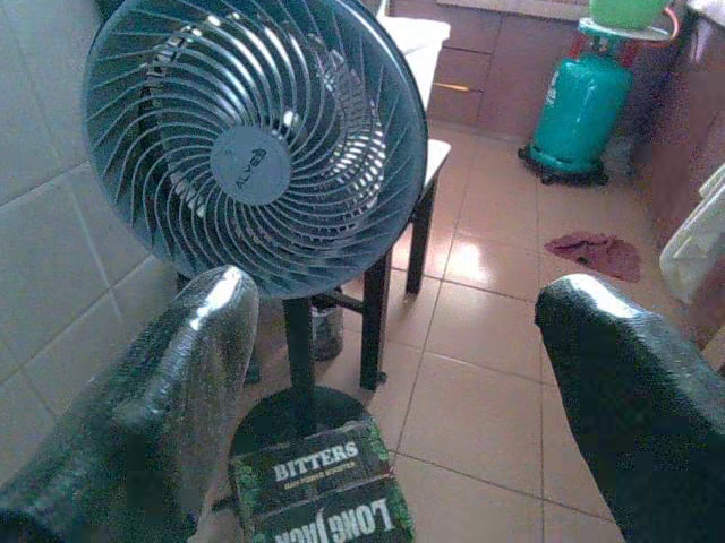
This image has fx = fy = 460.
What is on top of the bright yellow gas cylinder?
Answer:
The cylinder is teal, not yellow; a green bowl-like object is above it.
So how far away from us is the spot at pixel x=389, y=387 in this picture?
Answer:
0.929 m
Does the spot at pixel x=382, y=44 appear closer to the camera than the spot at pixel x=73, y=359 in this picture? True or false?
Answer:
True
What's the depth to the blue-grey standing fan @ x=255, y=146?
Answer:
0.313 m
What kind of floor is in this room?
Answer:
A tiled floor
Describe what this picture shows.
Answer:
Two dark gripper fingers reach into a tiled room with a standing fan, a box labelled "Bitters", a table, a teal gas cylinder and a reddish cloth on the floor.
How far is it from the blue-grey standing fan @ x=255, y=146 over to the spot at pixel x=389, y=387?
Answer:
0.709 m
